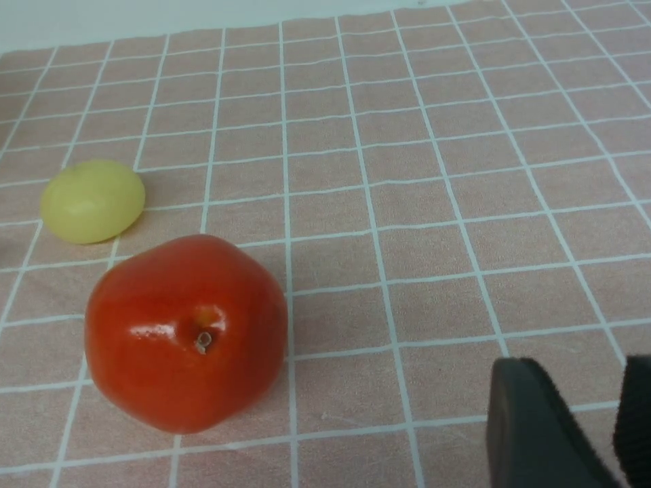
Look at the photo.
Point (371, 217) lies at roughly thirty-five centimetres from the camera.
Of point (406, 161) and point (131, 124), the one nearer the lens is point (406, 161).
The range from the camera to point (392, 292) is thirty centimetres.
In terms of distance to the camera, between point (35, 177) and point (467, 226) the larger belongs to point (35, 177).
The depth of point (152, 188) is thirty-eight centimetres.
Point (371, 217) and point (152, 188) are fourteen centimetres apart.
